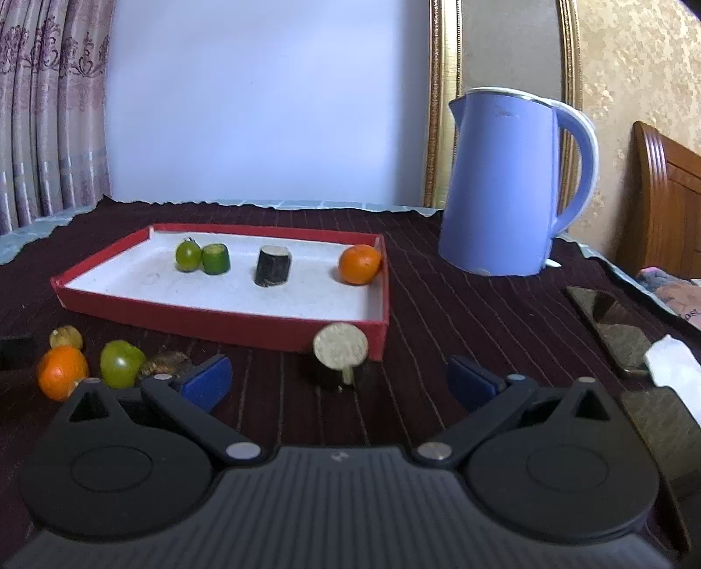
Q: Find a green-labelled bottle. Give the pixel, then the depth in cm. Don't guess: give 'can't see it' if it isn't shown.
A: can't see it
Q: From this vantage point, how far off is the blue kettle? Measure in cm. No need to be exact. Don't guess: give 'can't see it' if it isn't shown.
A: 33
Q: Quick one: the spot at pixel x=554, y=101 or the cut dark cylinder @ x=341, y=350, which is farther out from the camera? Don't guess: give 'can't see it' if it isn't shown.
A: spot at pixel x=554, y=101
